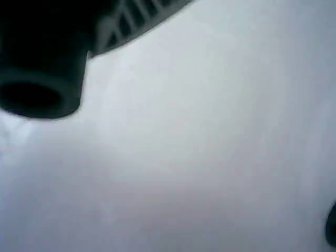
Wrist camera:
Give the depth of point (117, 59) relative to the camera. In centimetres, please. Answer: approximately 17.4 centimetres
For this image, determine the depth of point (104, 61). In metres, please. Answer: approximately 0.174 metres
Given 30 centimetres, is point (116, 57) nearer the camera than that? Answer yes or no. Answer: yes
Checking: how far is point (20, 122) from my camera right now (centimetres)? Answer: approximately 18.0 centimetres
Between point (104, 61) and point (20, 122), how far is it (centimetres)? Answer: approximately 7.9 centimetres
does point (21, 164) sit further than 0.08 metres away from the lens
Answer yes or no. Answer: yes
